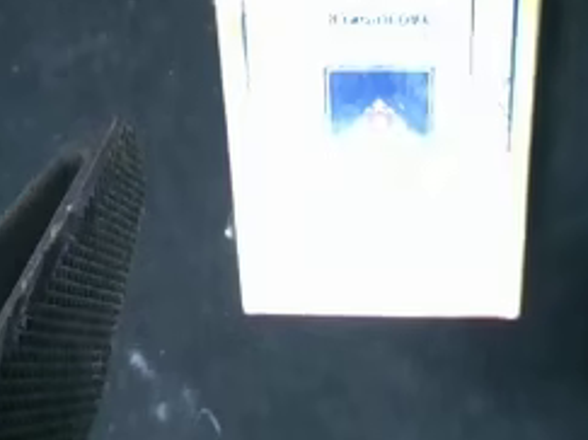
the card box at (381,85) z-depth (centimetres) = 14.9
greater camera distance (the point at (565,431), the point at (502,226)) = point at (565,431)
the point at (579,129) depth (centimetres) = 16.5
